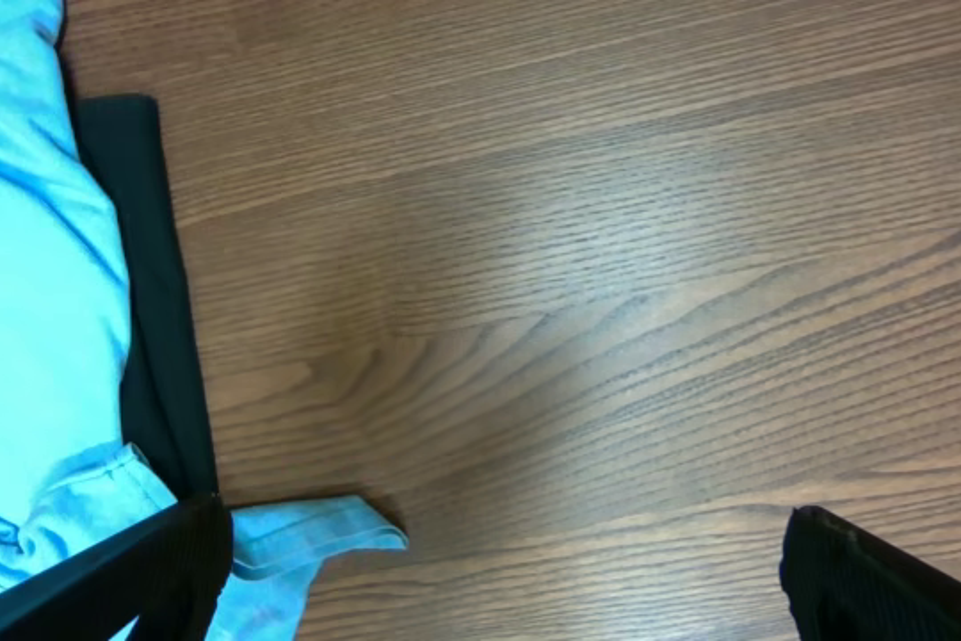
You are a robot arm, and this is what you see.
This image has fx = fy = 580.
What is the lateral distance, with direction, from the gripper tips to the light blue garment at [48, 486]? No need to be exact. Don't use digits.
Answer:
nine inches left
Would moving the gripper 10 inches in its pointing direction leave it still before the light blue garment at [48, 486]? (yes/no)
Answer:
no
